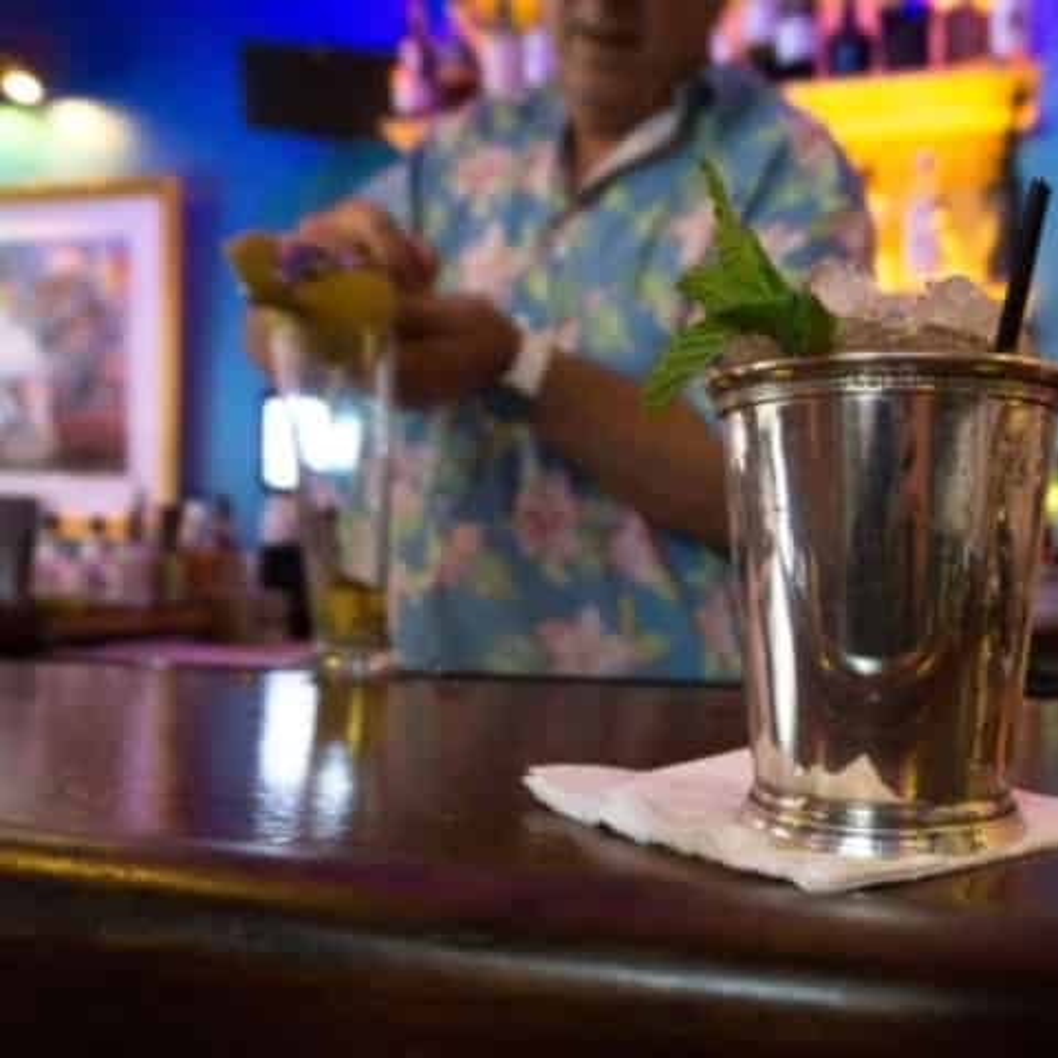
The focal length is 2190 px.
From the image, the width of the glass of drink @ (887, 585) is estimated at 75mm.
The estimate for the length of the glass of drink @ (887, 585) is 129mm.
From the image, the width of the mint sprig is estimated at 49mm.
The width across the black straw @ (1023, 267) works out to 5mm.
